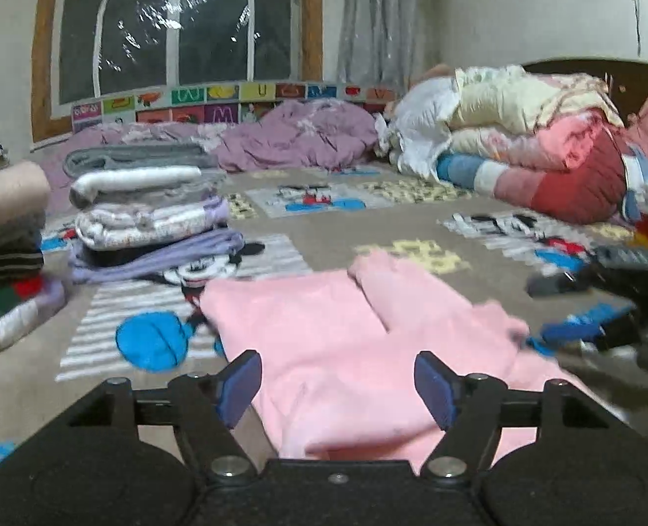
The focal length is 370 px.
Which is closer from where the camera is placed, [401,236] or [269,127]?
[401,236]

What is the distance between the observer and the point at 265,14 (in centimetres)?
158.4

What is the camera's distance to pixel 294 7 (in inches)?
64.92

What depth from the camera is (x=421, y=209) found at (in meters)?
0.812

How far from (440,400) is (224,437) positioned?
0.066m

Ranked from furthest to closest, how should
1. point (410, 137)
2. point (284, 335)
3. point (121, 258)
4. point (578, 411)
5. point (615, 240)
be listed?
point (410, 137), point (615, 240), point (121, 258), point (284, 335), point (578, 411)

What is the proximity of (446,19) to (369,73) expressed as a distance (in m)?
0.631

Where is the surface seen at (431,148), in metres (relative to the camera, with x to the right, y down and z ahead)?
(0.369, -0.401, 1.197)

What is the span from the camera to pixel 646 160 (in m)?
0.668

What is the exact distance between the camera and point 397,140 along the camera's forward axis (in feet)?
4.635

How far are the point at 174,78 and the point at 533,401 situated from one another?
1915 mm

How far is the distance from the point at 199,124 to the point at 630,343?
5.802 ft

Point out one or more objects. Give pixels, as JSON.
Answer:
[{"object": "dark window", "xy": [180, 24]}, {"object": "pink garment", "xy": [347, 344]}]

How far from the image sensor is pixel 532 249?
0.563 metres

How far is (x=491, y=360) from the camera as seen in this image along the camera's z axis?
267 millimetres

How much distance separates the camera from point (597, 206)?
27.78 inches

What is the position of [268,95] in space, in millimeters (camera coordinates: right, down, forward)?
(-286, -841, 1700)

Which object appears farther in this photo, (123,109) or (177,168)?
(123,109)
